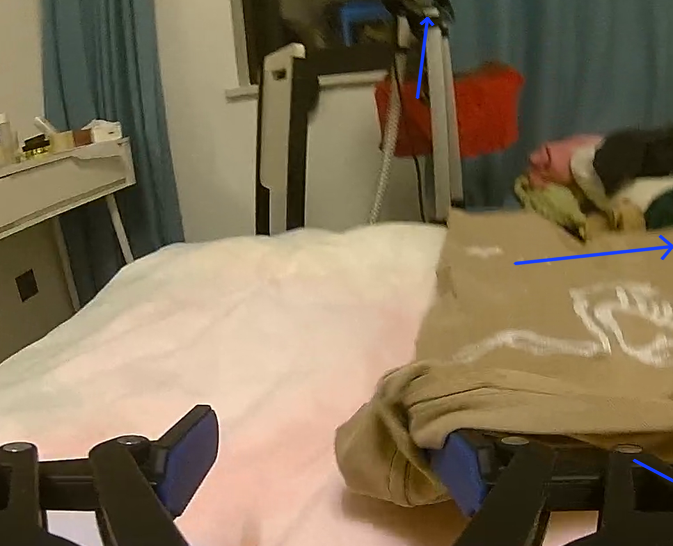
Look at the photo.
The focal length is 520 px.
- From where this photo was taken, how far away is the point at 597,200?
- approximately 1.11 m
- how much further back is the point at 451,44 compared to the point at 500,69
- approximately 0.31 m
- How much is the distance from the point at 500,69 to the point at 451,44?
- approximately 0.38 m
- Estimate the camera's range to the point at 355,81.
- approximately 1.55 m
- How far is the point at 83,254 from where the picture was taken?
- approximately 1.79 m
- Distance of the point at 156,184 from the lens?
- approximately 1.74 m
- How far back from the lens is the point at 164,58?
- approximately 1.68 m
